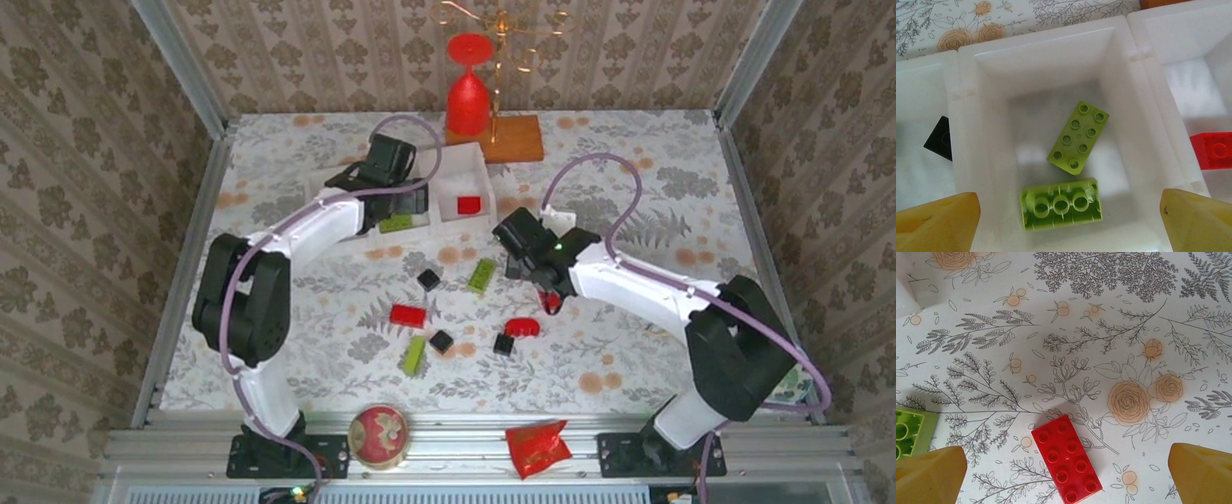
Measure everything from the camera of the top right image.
Q: How far forward along the tool axis does the red block at 1212,151 sit relative to the gripper's fingertips?
A: 81 millimeters from the fingertips.
Q: How far are the pincers' tips from the black brick at 939,138?
A: Looks like 145 millimeters.
Q: Estimate the vertical offset, in the tool frame, from the end-effector axis to the white tray at 1135,120.
A: I'd say 12 millimeters up.
Q: Right or left: which way to slide the gripper toward the red block at 1212,151?
A: Pretty sure it's right.
